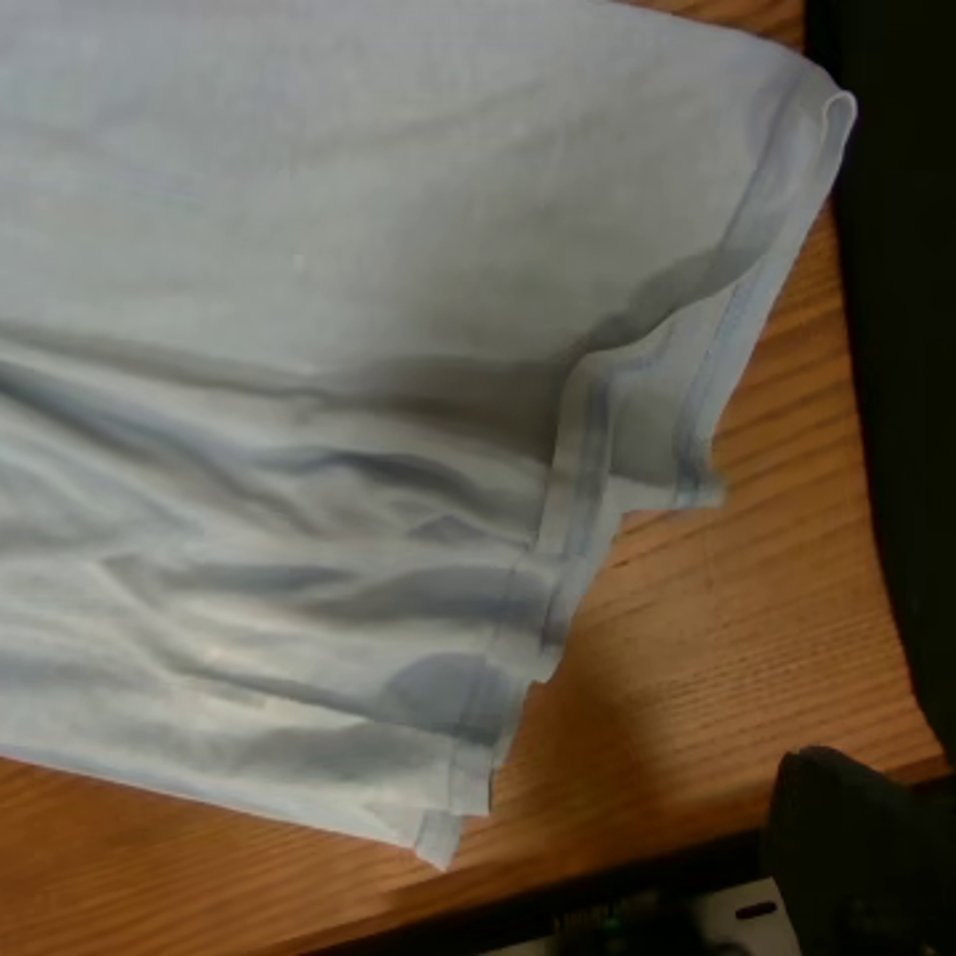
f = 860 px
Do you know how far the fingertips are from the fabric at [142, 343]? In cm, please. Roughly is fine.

23 centimetres

